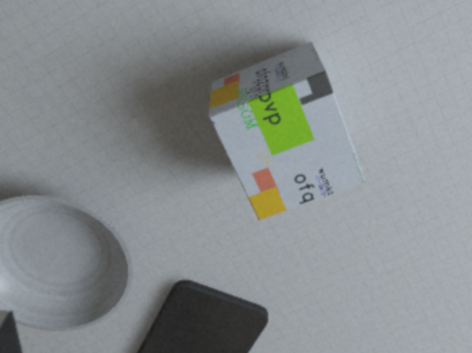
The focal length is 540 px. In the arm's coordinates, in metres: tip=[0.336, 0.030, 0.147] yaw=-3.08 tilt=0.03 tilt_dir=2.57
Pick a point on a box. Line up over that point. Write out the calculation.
Box: at (285, 132)
Going straight down, the gripper lands at: (239, 27)
Gap right in the picture: about 0.023 m
Gap up in the picture: about -0.042 m
Picture right, in the arm's axes = (cos(yaw), sin(yaw)) = (cos(-3.08), sin(-3.08)) = (-0.998, -0.062)
Picture up, in the arm's axes = (-sin(yaw), cos(yaw)) = (0.062, -0.998)
Move = gap right * picture right + gap up * picture up = 0.023 * (-0.998, -0.062) + (-0.042) * (0.062, -0.998) = (-0.026, 0.040) m
Target = tip + move = (0.336, 0.030) + (-0.026, 0.040) = (0.310, 0.070) m
Length of the move = sqrt((-0.026)^2 + 0.040^2) = 0.048 m
Lined up before moving (within 0.02 m)? 0.048 >= 0.02, so no
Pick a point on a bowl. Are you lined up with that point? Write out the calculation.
Bowl: at (46, 263)
Going straight down, the gripper lands at: (239, 27)
Gap right in the picture: about -0.136 m
Gap up in the picture: about -0.164 m
Picture right, in the arm's axes = (cos(yaw), sin(yaw)) = (cos(-3.08), sin(-3.08)) = (-0.998, -0.062)
Picture up, in the arm's axes = (-sin(yaw), cos(yaw)) = (0.062, -0.998)
Move = gap right * picture right + gap up * picture up = -0.136 * (-0.998, -0.062) + (-0.164) * (0.062, -0.998) = (0.126, 0.172) m
Target = tip + move = (0.336, 0.030) + (0.126, 0.172) = (0.462, 0.202) m
Length of the move = sqrt(0.126^2 + 0.172^2) = 0.213 m
Lined up (within 0.02 m)? 0.213 >= 0.02, so no
